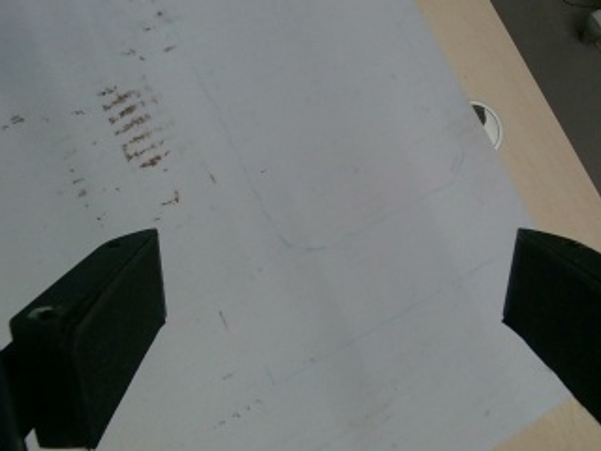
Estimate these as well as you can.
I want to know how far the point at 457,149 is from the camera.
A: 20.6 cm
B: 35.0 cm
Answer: B
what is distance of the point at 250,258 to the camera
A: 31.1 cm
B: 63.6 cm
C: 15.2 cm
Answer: A
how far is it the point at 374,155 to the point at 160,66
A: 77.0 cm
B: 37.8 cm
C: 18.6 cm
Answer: C
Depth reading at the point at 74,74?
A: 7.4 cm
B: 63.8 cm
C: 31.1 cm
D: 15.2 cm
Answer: C
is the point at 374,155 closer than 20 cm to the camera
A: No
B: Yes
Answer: A
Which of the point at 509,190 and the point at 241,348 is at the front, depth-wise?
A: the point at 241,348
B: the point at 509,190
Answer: A
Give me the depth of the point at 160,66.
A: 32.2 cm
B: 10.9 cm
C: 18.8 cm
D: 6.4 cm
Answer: A
